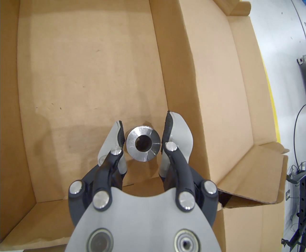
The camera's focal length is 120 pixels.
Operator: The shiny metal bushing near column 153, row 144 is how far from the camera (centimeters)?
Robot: 11.8 centimeters
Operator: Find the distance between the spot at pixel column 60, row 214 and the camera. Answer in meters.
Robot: 0.117 meters
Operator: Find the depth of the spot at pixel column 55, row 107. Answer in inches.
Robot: 5.8 inches
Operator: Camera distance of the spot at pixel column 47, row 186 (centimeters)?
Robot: 14.0 centimeters
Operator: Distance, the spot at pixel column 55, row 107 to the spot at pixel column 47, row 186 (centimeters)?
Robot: 10.4 centimeters
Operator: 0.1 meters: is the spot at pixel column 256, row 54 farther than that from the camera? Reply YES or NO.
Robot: YES
